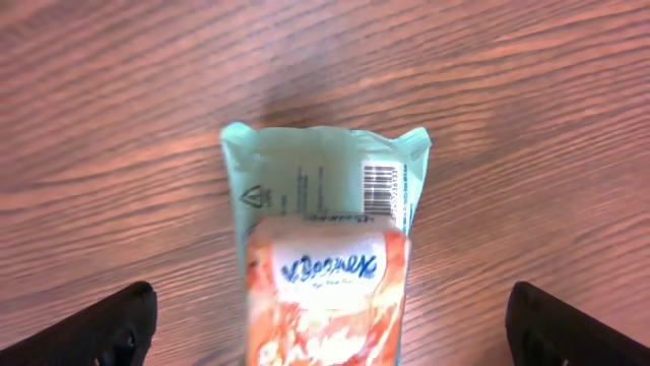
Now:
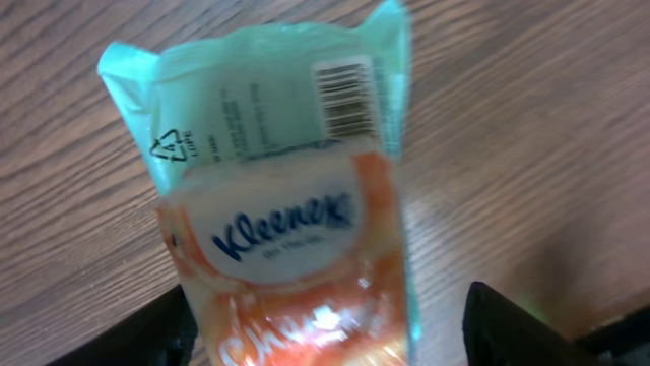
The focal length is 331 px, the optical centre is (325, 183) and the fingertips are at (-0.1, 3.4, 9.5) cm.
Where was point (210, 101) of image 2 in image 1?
[289, 172]
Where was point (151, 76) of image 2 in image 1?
[252, 146]
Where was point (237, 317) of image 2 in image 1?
[280, 328]
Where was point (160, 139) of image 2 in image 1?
[248, 191]
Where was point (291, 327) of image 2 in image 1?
[314, 344]
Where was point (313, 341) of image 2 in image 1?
[326, 357]
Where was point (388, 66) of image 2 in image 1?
[413, 172]
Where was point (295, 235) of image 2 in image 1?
[337, 277]
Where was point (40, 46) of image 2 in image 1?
[142, 87]
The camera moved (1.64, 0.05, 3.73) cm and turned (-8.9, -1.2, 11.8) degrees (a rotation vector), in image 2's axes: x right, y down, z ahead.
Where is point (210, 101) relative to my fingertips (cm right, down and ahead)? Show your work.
Match in image 1: (289, 172)
Lens distortion: small
With the camera's turn undone = (289, 172) rotated by (8.9, 1.2, -11.8) degrees = (289, 127)
Disparity in x = 289 − 210 = 79 px
Pixels from centre = 289 − 325 = -36 px
Depth = (focal length × move right − pixels from centre × move ahead) ÷ disparity = (331 × 1.64 − (-36) × 3.73) ÷ 79 = (542.84 − (-134.28)) ÷ 79 = 677.12 ÷ 79 = 8.6 cm
Right of the camera = (x − centre x) × depth ÷ focal length = (210 − 325) × 8.6 ÷ 331 = -3.0 cm
Down from the camera = (y − centre y) × depth ÷ focal length = (101 − 183) × 8.6 ÷ 331 = -2.1 cm
From the fingertips = (right, down, depth) − fingertips = (-3.0, -2.1, 8.6) − (-0.1, 3.4, 9.5) = (-2.9, -5.5, -0.9) cm
If I closed now, would that point be between the fingertips? no
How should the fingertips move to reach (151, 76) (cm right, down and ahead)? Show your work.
Match in image 1: (252, 146)
Lens distortion: small
With the camera's turn undone = (252, 146) rotated by (8.9, 1.2, -11.8) degrees = (246, 109)
Disparity in x = 246 − 151 = 95 px
Pixels from centre = 246 − 325 = -79 px
Depth = (focal length × move right − pixels from centre × move ahead) ÷ disparity = (331 × 1.64 − (-79) × 3.73) ÷ 95 = (542.84 − (-294.67)) ÷ 95 = 837.51 ÷ 95 = 8.8 cm
Right of the camera = (x − centre x) × depth ÷ focal length = (151 − 325) × 8.8 ÷ 331 = -4.6 cm
Down from the camera = (y − centre y) × depth ÷ focal length = (76 − 183) × 8.8 ÷ 331 = -2.8 cm
From the fingertips = (right, down, depth) − fingertips = (-4.6, -2.8, 8.8) − (-0.1, 3.4, 9.5) = (-4.5, -6.2, -0.7) cm
If I closed now, would that point be between the fingertips? no
